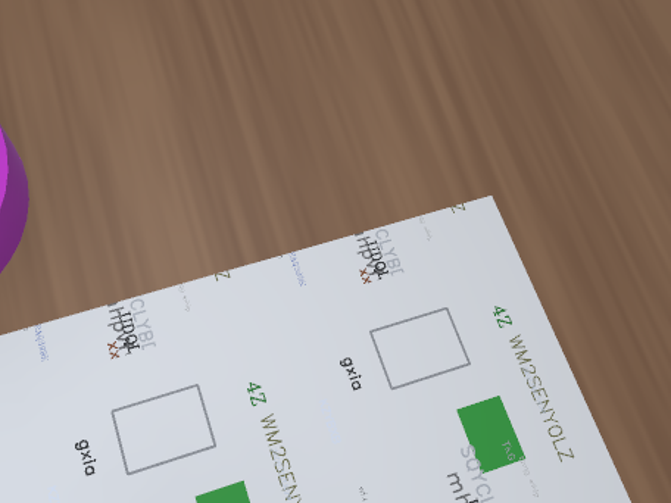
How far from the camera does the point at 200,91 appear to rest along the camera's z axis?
0.172m

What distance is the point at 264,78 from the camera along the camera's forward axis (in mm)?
178

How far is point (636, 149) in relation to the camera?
19.8 centimetres

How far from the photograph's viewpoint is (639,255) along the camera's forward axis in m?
0.187

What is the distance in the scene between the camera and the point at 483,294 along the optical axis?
6.78 inches

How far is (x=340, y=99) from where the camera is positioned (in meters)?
0.181
